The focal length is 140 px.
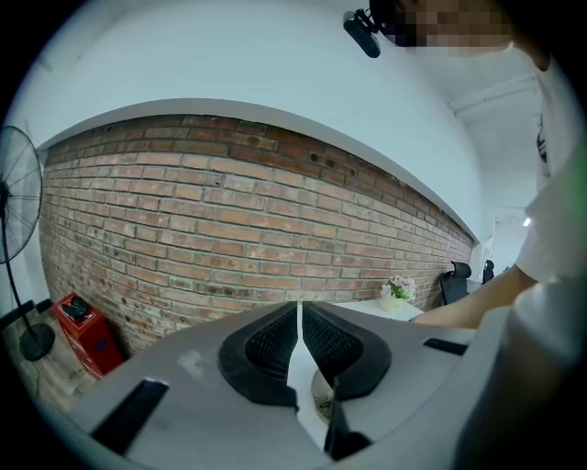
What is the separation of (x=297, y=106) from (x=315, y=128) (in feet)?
0.305

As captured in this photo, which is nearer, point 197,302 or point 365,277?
point 197,302

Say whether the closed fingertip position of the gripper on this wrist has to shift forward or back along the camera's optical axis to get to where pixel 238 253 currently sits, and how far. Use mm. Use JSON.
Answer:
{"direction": "forward", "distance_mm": 374}

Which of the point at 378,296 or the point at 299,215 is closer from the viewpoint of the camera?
the point at 299,215

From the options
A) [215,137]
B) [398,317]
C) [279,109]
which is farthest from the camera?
[398,317]

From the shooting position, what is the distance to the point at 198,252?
1.465 ft

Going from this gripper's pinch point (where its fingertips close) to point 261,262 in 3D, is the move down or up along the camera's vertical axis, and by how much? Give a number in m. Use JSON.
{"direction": "down", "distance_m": 0.053}

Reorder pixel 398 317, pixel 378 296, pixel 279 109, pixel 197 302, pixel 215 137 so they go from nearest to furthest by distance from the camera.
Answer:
1. pixel 279 109
2. pixel 215 137
3. pixel 197 302
4. pixel 398 317
5. pixel 378 296

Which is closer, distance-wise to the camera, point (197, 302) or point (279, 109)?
point (279, 109)

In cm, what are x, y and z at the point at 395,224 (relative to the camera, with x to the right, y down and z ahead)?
(56.1, -5.9, 67.7)

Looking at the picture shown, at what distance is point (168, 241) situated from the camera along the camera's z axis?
409mm

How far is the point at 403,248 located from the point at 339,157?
64.6 cm

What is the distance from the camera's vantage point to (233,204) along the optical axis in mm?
462

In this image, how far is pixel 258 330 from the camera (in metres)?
0.065

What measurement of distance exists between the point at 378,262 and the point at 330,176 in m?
0.502

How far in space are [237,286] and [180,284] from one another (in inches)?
9.21

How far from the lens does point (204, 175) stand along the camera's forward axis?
42.2cm

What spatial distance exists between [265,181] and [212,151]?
0.233 meters

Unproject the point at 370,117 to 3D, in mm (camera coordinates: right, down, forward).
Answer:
(297, -472, 414)

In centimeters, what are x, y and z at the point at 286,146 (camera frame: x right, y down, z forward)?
(-3.5, -34.4, 48.3)

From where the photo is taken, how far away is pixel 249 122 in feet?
1.421

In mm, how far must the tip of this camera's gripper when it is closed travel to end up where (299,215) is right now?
439

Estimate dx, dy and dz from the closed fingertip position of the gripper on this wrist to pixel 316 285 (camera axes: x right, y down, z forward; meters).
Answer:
(0.085, 0.171, 0.473)

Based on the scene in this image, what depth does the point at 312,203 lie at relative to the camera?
537 millimetres

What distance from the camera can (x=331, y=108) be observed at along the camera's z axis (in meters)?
0.370

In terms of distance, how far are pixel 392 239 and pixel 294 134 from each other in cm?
71.5

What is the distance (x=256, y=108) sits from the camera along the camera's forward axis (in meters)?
0.331
